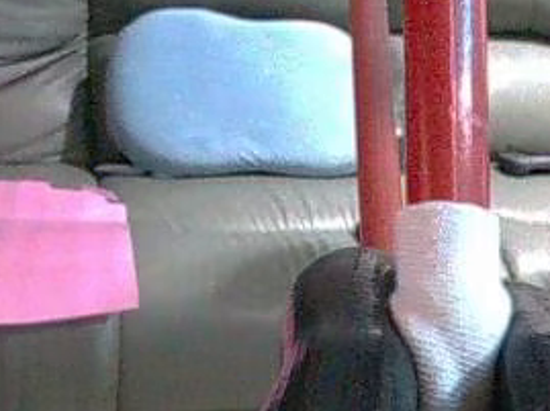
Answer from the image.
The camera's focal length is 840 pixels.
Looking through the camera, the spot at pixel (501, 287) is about 3.1 inches away.
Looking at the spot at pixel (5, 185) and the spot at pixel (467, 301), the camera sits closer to the spot at pixel (467, 301).
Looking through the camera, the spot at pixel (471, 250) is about 3.1 inches away.
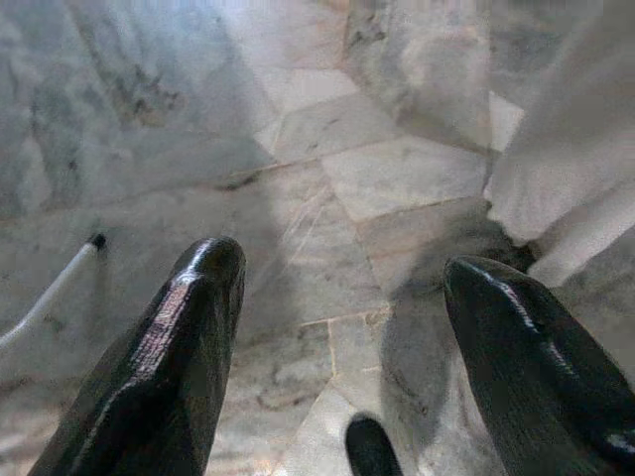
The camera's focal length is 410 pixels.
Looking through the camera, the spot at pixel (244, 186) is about 30.9 inches away.
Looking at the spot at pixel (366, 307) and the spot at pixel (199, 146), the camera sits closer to the spot at pixel (366, 307).
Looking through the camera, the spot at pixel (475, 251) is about 27.6 inches away.
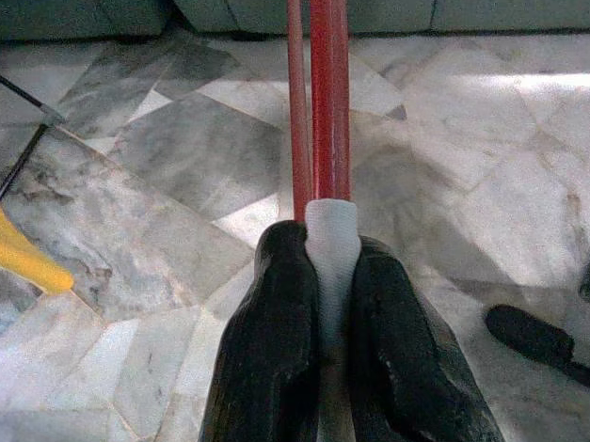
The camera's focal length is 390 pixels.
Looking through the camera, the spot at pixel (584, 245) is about 28.3 inches away.
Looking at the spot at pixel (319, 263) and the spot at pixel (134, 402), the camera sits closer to the spot at pixel (319, 263).
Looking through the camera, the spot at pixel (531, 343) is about 24.2 inches away.
